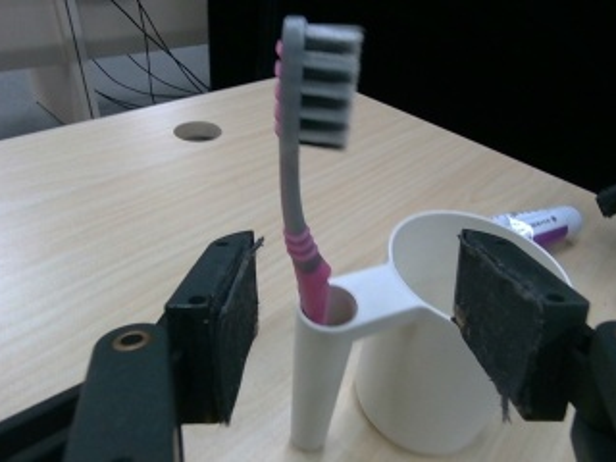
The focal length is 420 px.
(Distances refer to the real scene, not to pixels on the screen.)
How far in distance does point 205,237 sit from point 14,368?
0.14 meters

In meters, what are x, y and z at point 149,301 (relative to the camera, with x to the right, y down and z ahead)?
(-0.098, 0.044, 0.263)

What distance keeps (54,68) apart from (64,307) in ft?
5.60

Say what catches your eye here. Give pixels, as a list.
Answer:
- toothbrush (289, 178)

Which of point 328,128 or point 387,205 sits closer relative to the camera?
point 328,128

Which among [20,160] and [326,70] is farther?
[20,160]

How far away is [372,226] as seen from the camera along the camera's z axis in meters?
0.35

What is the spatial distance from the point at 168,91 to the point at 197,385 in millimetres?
2186

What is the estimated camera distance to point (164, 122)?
459mm

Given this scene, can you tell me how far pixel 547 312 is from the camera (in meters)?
0.07

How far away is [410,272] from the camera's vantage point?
206mm

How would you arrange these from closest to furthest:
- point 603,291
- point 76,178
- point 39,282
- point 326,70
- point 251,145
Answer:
point 326,70 < point 39,282 < point 603,291 < point 76,178 < point 251,145

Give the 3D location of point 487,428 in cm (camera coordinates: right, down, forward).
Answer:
(9.6, 10.5, 21.7)

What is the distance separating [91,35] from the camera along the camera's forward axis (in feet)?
4.83

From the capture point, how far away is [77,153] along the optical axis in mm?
390

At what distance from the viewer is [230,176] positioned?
0.39 meters

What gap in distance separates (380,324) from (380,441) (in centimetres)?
9.7

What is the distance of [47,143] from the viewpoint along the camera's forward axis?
15.70 inches
